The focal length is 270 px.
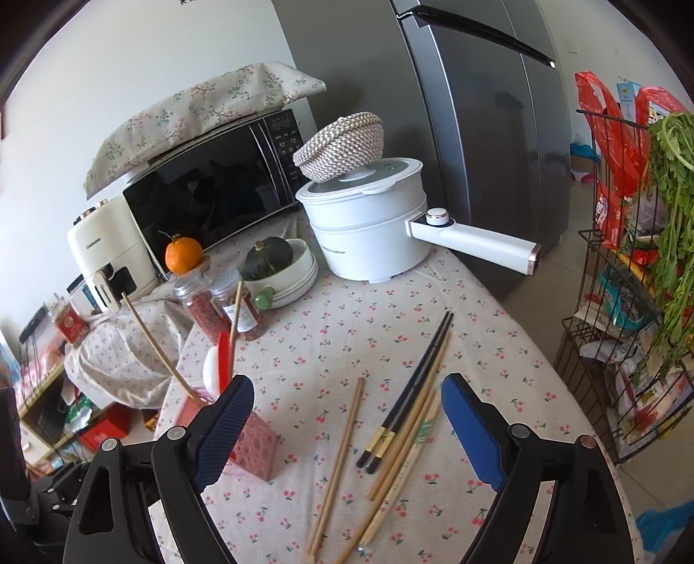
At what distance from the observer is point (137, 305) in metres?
0.54

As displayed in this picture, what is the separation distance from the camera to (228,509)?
0.22m

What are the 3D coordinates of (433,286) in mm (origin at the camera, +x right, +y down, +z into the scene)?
(140, -31, 432)

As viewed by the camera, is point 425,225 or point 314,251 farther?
point 314,251

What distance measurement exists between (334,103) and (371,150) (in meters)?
0.44

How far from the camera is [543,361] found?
0.846 feet

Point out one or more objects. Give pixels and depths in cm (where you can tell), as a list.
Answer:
- wire rack [629, 303]
- loose chopsticks [403, 437]: 24.9 cm

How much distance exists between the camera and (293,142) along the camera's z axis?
54.4 cm

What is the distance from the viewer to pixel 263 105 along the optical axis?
44.9 cm

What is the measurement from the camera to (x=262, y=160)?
0.54 m

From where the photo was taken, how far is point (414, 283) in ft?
1.48

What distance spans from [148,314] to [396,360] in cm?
60.7

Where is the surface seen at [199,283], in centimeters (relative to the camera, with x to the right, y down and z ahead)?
(-24.2, -3.5, 38.5)

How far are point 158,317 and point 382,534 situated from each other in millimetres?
658

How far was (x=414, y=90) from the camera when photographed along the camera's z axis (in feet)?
1.32

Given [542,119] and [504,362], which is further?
[542,119]

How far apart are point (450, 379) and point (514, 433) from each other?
0.04 meters

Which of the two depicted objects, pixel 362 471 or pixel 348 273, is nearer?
pixel 362 471
